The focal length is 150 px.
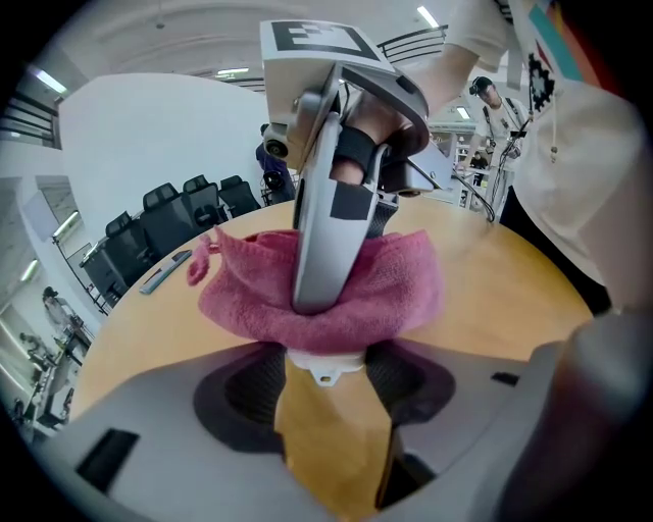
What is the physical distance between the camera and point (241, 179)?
220.5 cm

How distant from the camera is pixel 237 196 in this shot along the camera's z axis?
2.209 meters

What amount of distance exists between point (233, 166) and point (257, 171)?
1.434ft

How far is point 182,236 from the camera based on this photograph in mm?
1189

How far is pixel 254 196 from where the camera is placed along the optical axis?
8.204 feet

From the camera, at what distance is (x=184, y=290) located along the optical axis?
0.728 feet

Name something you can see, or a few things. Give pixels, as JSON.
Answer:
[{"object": "pink cloth", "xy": [393, 290]}, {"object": "power strip", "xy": [324, 364]}]

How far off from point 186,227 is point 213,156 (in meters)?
1.499

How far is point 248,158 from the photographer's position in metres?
2.202

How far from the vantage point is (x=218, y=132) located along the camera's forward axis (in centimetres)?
171.7

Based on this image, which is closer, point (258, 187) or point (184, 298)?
point (184, 298)

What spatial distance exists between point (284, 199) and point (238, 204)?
817 mm

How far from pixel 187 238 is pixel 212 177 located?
53.69 inches

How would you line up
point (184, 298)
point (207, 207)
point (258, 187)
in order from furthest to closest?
1. point (258, 187)
2. point (207, 207)
3. point (184, 298)

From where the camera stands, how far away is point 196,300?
0.195 m

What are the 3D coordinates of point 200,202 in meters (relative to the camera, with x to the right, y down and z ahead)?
(-1.630, -0.758, 1.623)

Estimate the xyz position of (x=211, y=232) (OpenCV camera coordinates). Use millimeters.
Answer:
(-416, -100, 487)
